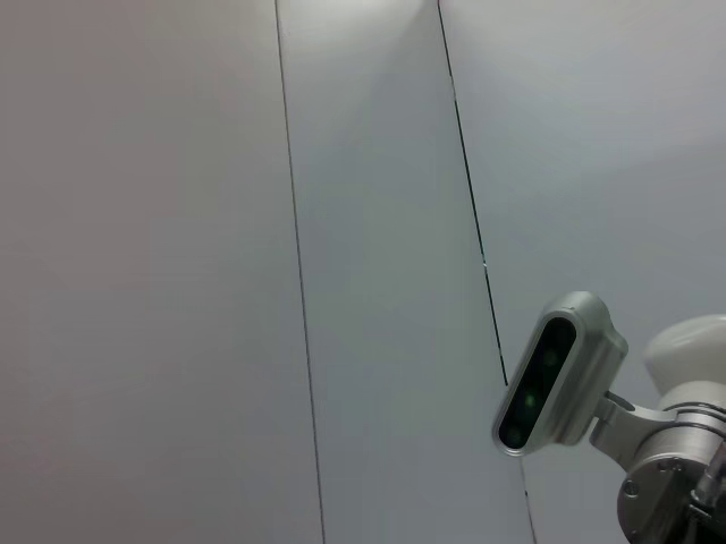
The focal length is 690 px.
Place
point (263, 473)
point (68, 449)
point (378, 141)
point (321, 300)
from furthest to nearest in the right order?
1. point (378, 141)
2. point (321, 300)
3. point (263, 473)
4. point (68, 449)

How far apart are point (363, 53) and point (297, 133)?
20.3 cm

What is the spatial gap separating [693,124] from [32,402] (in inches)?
30.91

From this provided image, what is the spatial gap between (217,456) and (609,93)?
0.679 meters

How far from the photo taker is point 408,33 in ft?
3.284

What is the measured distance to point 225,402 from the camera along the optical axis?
0.587 m

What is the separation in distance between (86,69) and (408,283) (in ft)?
1.477

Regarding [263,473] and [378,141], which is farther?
[378,141]

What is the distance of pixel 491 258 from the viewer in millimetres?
997

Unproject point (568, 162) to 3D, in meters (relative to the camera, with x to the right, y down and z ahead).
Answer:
(0.287, -0.152, 0.934)

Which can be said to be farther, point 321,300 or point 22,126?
point 321,300

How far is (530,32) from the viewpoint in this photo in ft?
3.193

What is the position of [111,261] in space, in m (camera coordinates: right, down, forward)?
(-0.187, -0.011, 0.535)

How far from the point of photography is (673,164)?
2.832 ft

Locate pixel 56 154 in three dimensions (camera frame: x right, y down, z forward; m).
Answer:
(-0.224, -0.090, 0.521)

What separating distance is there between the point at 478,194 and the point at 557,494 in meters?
0.431

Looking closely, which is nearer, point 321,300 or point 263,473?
point 263,473

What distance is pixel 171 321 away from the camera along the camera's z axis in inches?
22.25

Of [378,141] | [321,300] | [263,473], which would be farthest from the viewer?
[378,141]

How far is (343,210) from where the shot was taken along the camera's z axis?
78.9cm

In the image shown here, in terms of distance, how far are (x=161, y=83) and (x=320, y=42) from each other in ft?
0.872

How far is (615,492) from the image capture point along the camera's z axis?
2.928 feet

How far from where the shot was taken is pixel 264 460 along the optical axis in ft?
1.991
